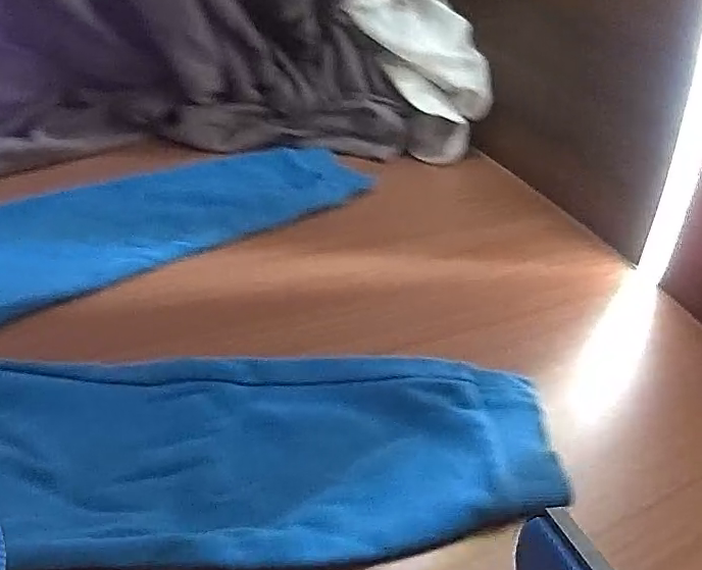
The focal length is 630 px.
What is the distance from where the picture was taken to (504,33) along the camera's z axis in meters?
0.534

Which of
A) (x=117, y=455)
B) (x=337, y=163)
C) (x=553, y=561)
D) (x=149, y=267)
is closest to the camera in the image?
(x=553, y=561)

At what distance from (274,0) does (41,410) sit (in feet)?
1.270

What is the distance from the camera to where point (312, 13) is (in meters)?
0.528

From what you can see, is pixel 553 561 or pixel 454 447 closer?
pixel 553 561

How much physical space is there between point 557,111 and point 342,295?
265 millimetres

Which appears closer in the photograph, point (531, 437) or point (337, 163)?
point (531, 437)

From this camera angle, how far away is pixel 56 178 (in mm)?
516

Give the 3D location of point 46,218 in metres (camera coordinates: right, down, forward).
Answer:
(-0.237, -0.055, 0.448)

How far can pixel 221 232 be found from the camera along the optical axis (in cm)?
44.8

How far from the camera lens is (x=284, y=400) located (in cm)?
32.1

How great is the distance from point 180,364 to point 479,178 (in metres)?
0.350

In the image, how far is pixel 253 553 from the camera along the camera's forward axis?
9.29 inches

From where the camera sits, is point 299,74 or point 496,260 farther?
point 299,74

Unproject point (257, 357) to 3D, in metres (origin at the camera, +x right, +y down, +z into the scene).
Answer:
(-0.053, 0.041, 0.351)

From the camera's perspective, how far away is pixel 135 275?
0.403m

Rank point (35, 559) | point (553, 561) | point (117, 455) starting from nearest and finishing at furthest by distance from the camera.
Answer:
point (553, 561), point (35, 559), point (117, 455)

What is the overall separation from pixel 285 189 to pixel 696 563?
39.9cm

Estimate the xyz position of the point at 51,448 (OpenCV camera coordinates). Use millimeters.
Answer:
(-145, 80, 273)

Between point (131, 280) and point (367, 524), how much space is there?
0.770 ft

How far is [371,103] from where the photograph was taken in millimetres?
564

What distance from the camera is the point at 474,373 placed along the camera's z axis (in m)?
0.342

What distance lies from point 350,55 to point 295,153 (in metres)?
0.110
